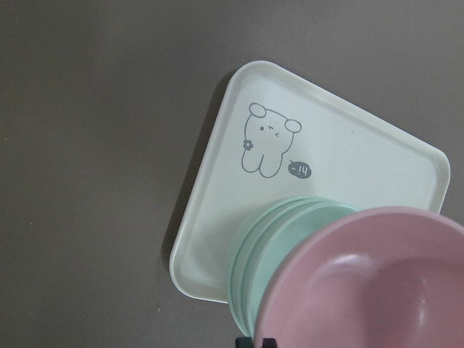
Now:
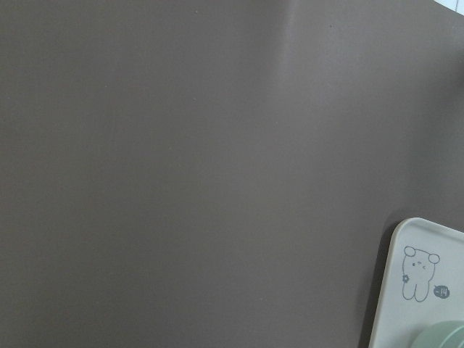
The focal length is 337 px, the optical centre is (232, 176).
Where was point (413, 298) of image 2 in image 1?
[257, 171]
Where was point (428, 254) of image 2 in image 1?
[285, 119]
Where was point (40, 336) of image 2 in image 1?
out of view
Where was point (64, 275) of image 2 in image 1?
out of view
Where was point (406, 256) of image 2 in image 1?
[251, 115]
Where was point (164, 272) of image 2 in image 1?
out of view
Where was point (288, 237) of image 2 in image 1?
[59, 59]
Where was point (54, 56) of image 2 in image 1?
out of view
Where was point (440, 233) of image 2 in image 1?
[304, 93]
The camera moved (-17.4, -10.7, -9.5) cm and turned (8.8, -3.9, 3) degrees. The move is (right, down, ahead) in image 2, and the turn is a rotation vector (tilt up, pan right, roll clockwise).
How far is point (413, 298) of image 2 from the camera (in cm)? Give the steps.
In image 1: (257, 171)
Lens distortion: small
Without the rotation = (257, 171) rotated by (-8.8, 3.9, -3) degrees = (282, 221)
Disparity in x = 282 - 413 = -131 px
Pixels from centre = 282 - 232 = 50 px
Depth = (focal length * move right - pixels from centre * move ahead) / disparity = (337 * (-17.4) - 50 * (-9.5)) / (-131) = (-5863.8 - (-475)) / (-131) = -5388.8 / (-131) = 41.1 cm
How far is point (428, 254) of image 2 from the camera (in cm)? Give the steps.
In image 1: (285, 119)
Lens distortion: small
Without the rotation = (285, 119) rotated by (-8.8, 3.9, -3) degrees = (306, 168)
Disparity in x = 306 - 428 = -122 px
Pixels from centre = 306 - 232 = 74 px
Depth = (focal length * move right - pixels from centre * move ahead) / disparity = (337 * (-17.4) - 74 * (-9.5)) / (-122) = (-5863.8 - (-703)) / (-122) = -5160.8 / (-122) = 42.3 cm
